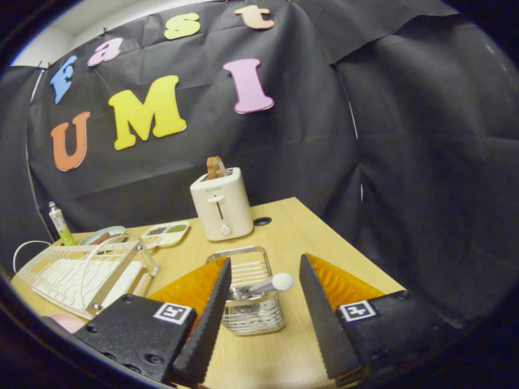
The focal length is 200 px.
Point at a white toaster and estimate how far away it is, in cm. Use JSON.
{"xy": [222, 205], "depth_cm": 40.0}
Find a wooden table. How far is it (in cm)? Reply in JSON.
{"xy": [296, 220], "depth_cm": 45.9}
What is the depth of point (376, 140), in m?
0.658
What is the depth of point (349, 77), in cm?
65.9
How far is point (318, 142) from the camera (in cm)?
74.3
